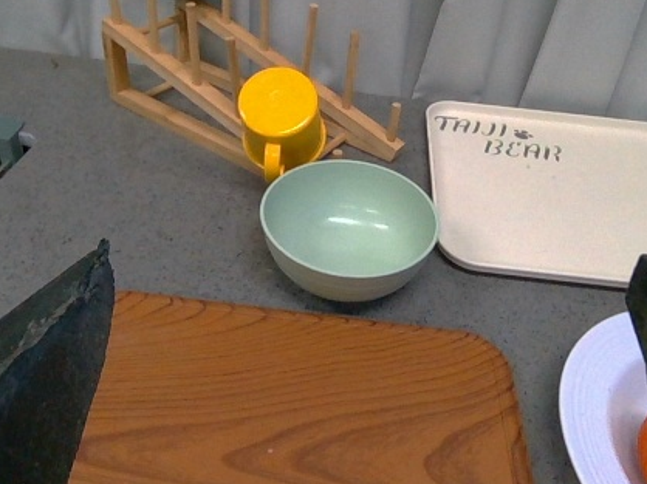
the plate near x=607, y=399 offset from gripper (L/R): 7 inches to the right
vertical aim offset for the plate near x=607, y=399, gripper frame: 10 inches down
